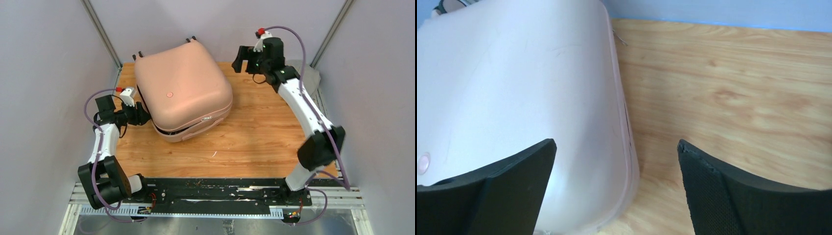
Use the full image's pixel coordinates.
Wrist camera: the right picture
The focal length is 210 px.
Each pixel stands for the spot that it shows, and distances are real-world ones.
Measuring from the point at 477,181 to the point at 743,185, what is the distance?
0.092 meters

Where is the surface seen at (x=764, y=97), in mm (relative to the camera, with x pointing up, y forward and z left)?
(34, 383, -261)

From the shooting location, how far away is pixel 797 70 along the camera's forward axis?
377 mm

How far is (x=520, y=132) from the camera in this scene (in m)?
0.249

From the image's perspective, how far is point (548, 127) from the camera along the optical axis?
0.238 metres

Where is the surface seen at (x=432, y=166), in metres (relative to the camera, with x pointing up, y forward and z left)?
(-0.068, 0.280, 0.255)

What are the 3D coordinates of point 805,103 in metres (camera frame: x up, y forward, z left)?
(0.021, 0.361, -0.318)

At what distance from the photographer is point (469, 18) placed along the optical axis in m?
0.335

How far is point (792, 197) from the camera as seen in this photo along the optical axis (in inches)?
1.88

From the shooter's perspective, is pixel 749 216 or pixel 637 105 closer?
pixel 749 216

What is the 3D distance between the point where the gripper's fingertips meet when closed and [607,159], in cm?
10.0

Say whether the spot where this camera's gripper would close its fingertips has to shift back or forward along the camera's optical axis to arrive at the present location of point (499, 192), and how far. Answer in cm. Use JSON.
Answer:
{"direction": "back", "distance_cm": 6.5}

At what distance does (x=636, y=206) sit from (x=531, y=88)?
292mm

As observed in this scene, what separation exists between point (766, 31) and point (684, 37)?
156 mm

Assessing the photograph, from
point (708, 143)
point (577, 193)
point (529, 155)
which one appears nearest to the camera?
point (529, 155)

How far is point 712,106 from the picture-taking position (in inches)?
16.05

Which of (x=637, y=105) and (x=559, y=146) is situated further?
(x=637, y=105)

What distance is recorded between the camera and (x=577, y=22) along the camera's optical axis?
269 millimetres

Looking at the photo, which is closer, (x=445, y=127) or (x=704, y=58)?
(x=445, y=127)

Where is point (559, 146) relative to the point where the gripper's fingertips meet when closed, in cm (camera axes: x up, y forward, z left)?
(-1.3, 7.8, 6.2)

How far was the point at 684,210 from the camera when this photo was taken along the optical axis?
38.0 centimetres

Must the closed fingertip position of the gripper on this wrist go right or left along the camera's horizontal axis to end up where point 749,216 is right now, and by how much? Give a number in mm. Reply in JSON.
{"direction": "right", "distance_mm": 45}

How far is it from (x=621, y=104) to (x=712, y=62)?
24.3cm

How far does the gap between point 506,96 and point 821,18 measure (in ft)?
1.689

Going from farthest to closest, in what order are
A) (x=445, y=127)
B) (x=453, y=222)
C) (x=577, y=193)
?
(x=445, y=127), (x=577, y=193), (x=453, y=222)

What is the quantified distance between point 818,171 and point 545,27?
1.534 ft

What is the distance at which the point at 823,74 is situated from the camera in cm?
36.3
